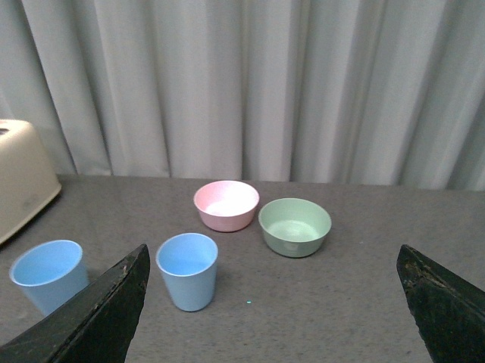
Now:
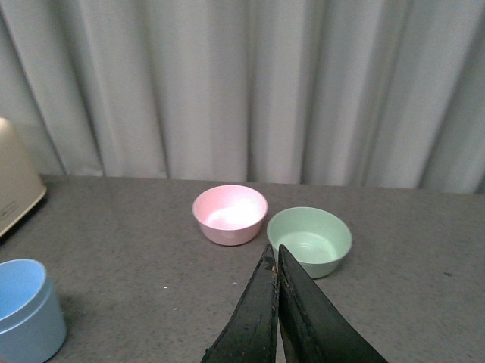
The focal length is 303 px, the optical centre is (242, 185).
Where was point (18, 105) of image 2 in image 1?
[38, 110]
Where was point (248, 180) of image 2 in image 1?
[242, 178]
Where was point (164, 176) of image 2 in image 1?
[166, 175]
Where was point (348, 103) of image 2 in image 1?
[330, 109]
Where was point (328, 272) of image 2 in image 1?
[311, 252]
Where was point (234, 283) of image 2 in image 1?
[230, 262]
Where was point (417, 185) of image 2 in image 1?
[395, 182]
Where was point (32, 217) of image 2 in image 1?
[49, 209]
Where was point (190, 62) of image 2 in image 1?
[192, 73]
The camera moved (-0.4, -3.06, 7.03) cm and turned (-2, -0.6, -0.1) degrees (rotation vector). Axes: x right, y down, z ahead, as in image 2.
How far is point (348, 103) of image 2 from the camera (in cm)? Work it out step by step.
Match in image 1: (330, 109)
Lens distortion: small
Without the rotation = (330, 109) rotated by (2, 0.6, 0.1) degrees = (334, 98)
Disparity in x = 334 - 348 = -14 px
Pixels from centre = 334 - 242 = 92 px
Depth = (focal length * move right - pixels from centre * move ahead) / disparity = (303 * (-0.4) - 92 * 7.03) / (-14) = (-121.2 - 646.76) / (-14) = -767.96 / (-14) = 54.9 cm
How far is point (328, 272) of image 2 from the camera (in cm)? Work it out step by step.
Match in image 1: (311, 252)
Lens distortion: small
Without the rotation = (311, 252) rotated by (2, 0.6, 0.1) degrees = (314, 241)
Disparity in y = 241 - 272 = -31 px
Pixels from centre = 241 - 185 = 56 px
Depth = (focal length * move down - pixels from centre * move ahead) / disparity = (303 * (-3.06) - 56 * 7.03) / (-31) = (-927.18 - 393.68) / (-31) = -1320.86 / (-31) = 42.6 cm
